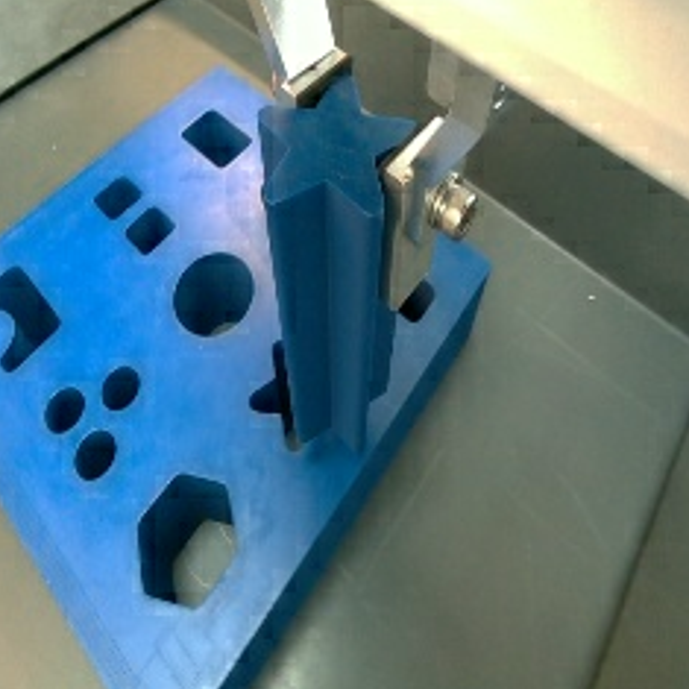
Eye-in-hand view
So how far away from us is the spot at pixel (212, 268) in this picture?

26.2 centimetres.

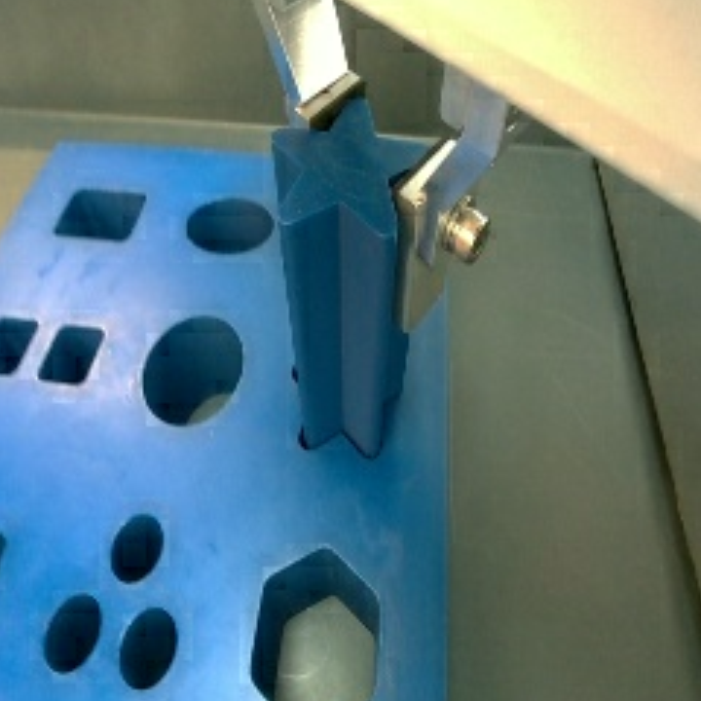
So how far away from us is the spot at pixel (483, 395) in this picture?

24.7 centimetres.

